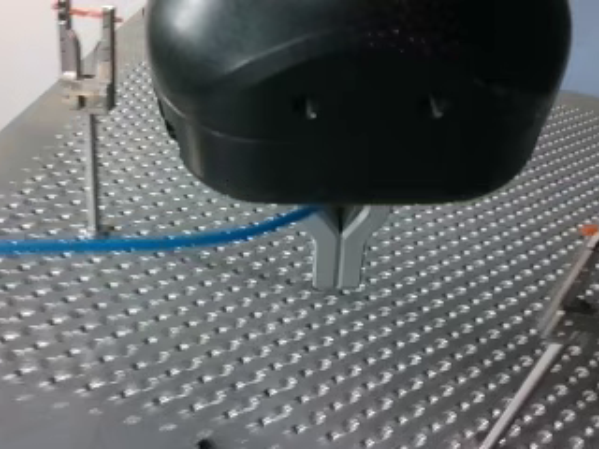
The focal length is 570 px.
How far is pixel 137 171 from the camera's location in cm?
50.0

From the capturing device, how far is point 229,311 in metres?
0.39

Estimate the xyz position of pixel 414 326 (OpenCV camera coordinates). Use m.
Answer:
(0.082, 0.073, 0.405)

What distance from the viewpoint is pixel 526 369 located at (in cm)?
39.0

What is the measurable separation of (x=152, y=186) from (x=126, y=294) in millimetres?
132

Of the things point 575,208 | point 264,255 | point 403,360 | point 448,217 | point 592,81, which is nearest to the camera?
point 403,360

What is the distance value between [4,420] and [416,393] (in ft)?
0.78

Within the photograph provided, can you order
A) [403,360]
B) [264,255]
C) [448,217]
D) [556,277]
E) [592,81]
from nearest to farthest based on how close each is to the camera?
[403,360] → [264,255] → [556,277] → [448,217] → [592,81]

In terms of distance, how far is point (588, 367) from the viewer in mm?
402

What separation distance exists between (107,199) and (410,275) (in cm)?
25.1

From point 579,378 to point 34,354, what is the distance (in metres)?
0.35

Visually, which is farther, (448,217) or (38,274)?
(448,217)

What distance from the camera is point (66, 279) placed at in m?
0.38

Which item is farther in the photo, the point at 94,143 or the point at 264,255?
the point at 264,255

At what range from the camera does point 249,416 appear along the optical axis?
32.3 centimetres

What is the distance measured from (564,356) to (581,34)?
2.600ft

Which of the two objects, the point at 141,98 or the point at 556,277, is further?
the point at 141,98

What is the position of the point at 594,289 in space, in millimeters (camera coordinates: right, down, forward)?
(247, 54, 481)

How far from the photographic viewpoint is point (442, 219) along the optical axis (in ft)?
1.71

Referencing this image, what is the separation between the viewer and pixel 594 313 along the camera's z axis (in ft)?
0.83

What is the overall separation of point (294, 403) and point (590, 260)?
0.18 metres

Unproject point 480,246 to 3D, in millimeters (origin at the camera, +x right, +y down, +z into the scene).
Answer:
(157, 19, 498)

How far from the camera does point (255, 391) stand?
0.34 metres
